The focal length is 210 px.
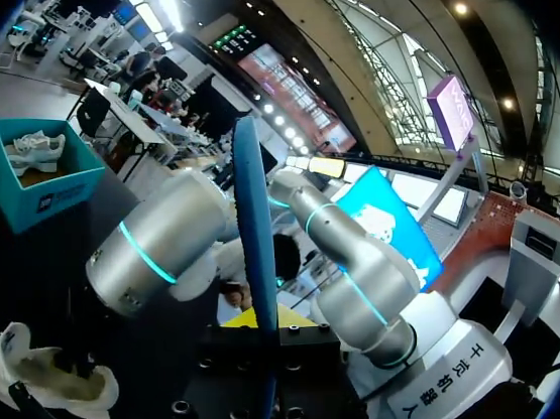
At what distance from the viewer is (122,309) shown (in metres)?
0.168

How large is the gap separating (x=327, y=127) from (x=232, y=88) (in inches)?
129.00

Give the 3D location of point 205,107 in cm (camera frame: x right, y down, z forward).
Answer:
(-227.6, -321.7, 581.3)

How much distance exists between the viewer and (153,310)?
0.478m

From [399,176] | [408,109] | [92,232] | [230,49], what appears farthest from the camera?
[230,49]

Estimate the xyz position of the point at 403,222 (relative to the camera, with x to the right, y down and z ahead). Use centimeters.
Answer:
(84.2, 7.5, 128.6)

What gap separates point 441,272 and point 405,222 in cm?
54.4

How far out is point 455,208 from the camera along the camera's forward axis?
211.3 centimetres

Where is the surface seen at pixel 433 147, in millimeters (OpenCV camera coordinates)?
(3643, -1530, 3968)

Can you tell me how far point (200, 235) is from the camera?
219 mm

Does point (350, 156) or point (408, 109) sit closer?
point (408, 109)

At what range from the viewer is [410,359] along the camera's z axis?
0.333 meters

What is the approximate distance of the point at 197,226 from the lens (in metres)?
0.213

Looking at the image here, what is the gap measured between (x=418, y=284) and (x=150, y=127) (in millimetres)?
2909

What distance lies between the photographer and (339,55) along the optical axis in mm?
4223

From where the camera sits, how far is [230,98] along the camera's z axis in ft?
19.723

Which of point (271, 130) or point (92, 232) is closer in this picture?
point (92, 232)

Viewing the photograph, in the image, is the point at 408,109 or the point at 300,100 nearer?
the point at 408,109

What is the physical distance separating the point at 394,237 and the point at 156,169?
7.875ft

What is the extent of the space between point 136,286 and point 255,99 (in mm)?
7078

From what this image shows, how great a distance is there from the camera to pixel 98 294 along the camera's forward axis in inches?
5.93

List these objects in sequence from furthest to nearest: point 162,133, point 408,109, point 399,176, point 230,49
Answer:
point 230,49 → point 408,109 → point 399,176 → point 162,133

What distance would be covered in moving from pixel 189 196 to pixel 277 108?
22.633 ft
